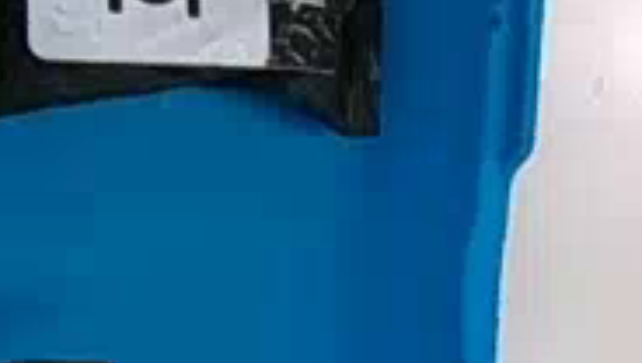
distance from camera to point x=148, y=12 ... 220 millimetres
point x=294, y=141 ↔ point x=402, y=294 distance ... 70 millimetres
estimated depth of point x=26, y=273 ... 251 millimetres
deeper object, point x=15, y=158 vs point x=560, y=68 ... Point x=560, y=68
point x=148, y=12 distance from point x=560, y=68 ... 199 millimetres
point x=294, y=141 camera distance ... 285 millimetres
